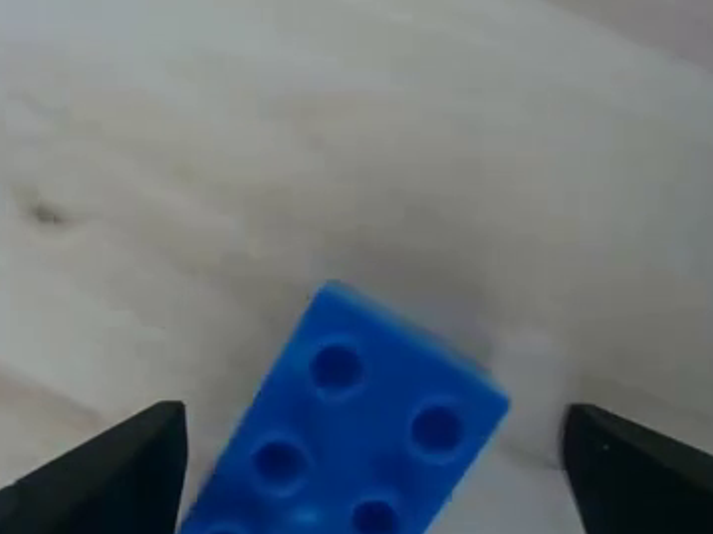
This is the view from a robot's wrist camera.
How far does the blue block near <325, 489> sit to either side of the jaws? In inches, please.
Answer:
Left by 0.4 in.
